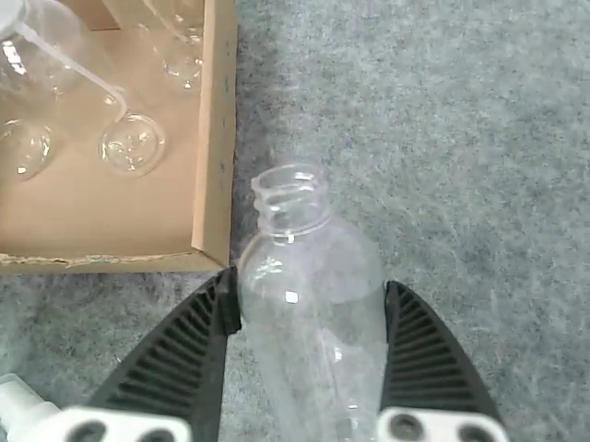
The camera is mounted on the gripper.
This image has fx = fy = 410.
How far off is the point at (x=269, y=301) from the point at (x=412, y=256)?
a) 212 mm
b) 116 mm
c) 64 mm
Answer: b)
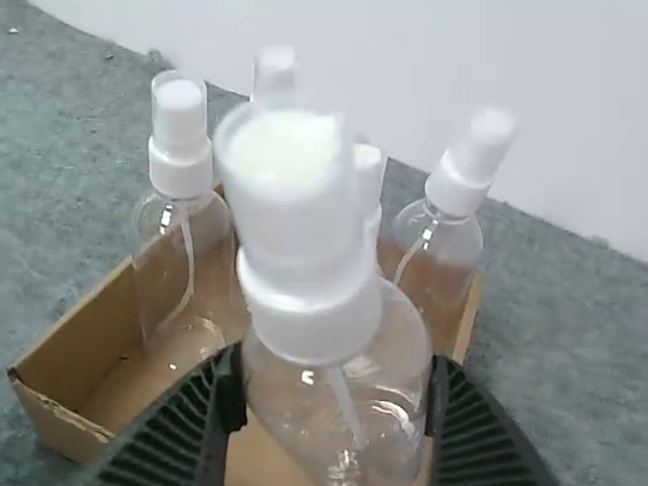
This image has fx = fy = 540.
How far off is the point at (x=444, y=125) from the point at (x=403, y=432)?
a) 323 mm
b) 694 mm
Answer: a)
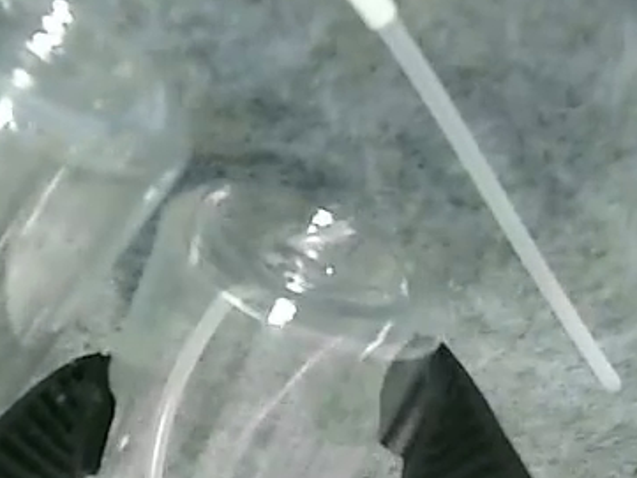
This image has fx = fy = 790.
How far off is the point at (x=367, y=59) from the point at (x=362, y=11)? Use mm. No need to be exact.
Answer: 7 mm
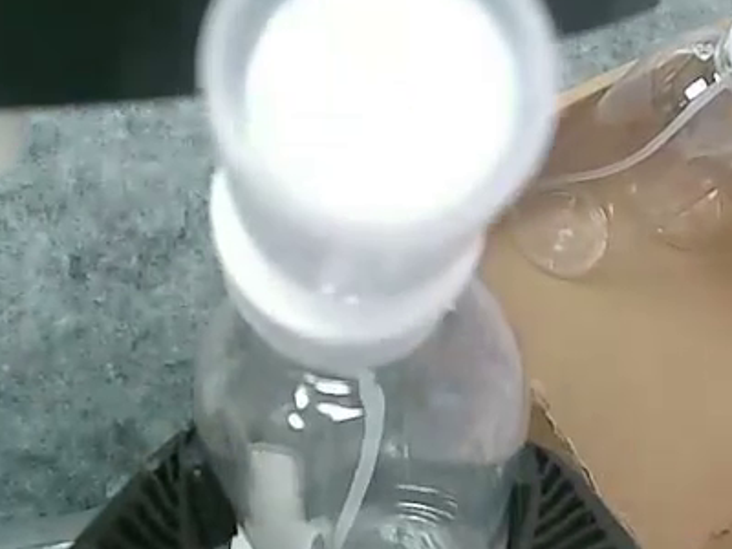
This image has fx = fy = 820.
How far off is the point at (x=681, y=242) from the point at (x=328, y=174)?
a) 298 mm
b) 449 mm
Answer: a)
